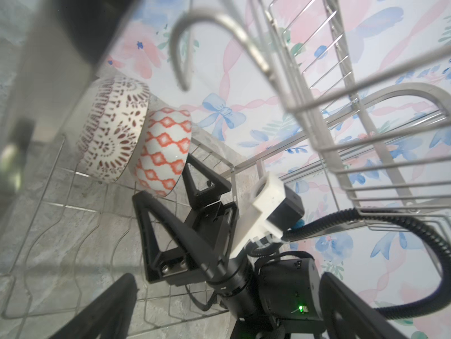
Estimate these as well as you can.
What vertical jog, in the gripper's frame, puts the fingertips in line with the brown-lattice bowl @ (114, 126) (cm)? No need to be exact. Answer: Up 5 cm.
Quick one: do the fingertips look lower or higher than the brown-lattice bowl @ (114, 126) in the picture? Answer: Lower.
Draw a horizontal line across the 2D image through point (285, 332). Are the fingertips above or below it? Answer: Above.
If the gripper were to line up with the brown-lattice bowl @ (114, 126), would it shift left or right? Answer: Left.
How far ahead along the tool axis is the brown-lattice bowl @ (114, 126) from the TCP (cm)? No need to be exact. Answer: 9 cm.
